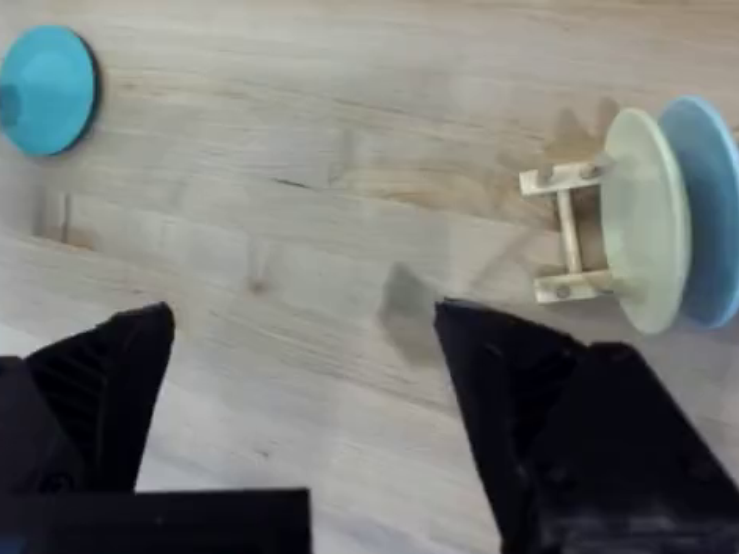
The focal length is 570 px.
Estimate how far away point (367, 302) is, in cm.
41.5
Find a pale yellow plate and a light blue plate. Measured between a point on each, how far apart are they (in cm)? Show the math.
Pale yellow plate: pixel (640, 220), depth ≈ 29.0 cm
Light blue plate: pixel (717, 204), depth ≈ 24.7 cm
Difference in the image plane ≈ 0.9 cm
Depth difference = 29.0 − 24.7 = 4.3 cm
Total distance = √(difference in the image plane² + depth difference²) = √(0.9² + 4.3²) = 4.4 cm
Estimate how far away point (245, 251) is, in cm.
45.1
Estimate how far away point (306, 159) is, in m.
0.430
